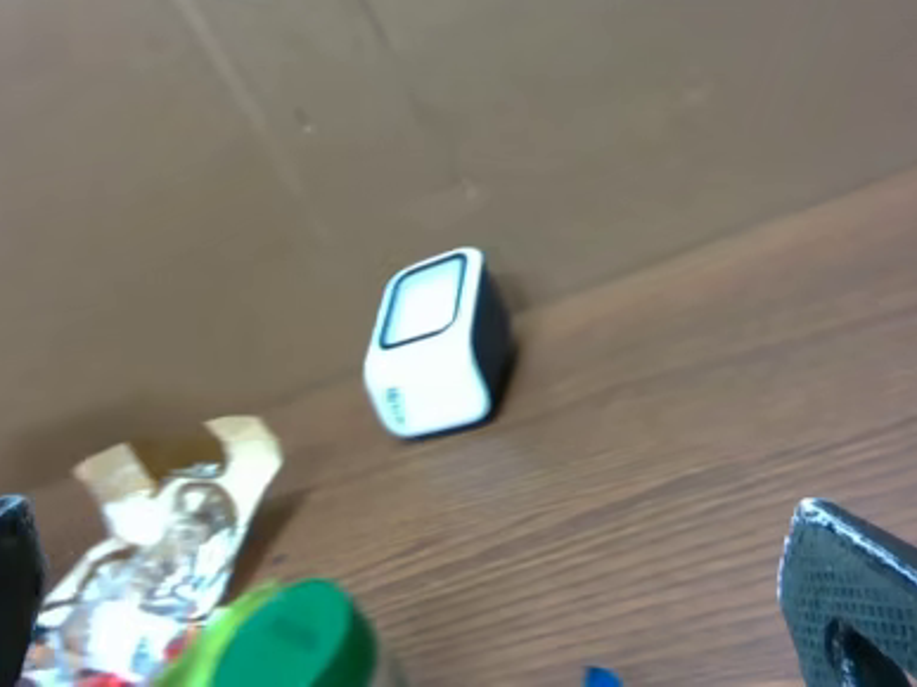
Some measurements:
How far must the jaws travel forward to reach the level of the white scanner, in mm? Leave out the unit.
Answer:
388
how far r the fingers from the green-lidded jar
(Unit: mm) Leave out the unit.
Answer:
251
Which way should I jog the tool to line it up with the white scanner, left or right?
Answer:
right
